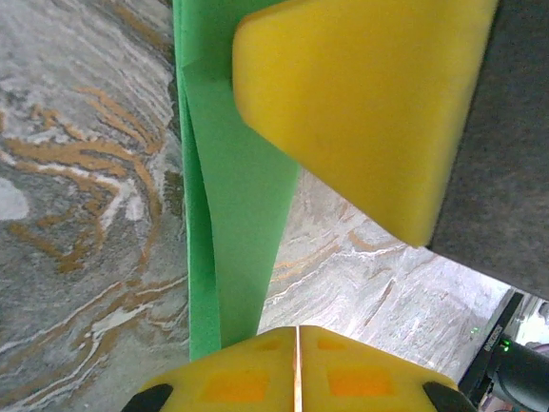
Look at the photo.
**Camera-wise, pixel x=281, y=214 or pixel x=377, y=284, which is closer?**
Pixel x=281, y=214.

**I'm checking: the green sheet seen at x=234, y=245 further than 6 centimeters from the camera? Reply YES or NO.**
YES.

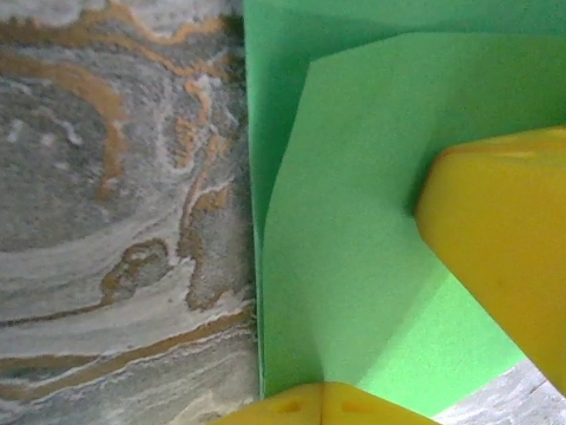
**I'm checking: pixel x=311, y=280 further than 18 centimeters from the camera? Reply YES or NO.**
NO.

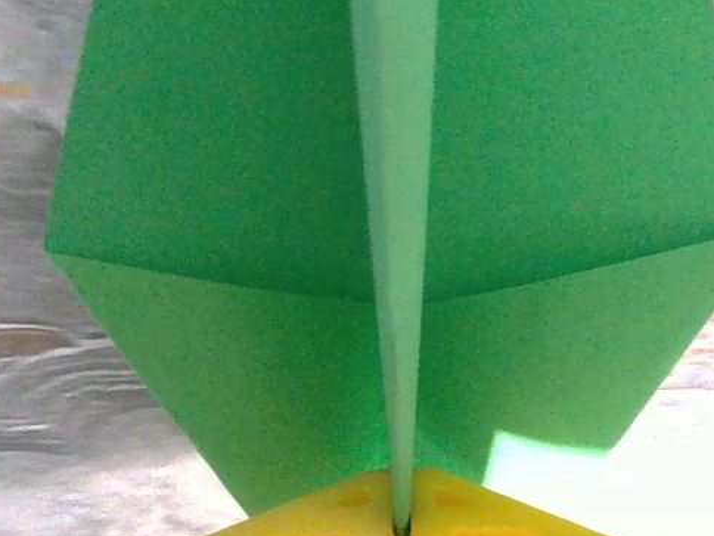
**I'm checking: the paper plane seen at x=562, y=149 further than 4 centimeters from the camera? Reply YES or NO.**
YES.

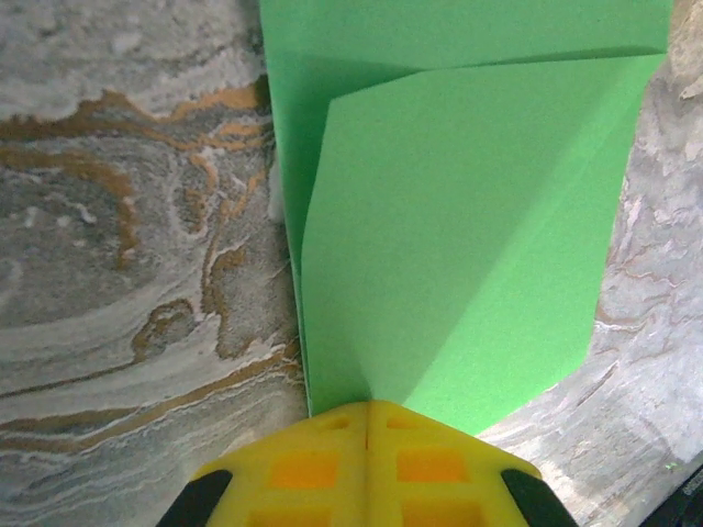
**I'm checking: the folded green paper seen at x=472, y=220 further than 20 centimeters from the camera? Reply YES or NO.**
NO.

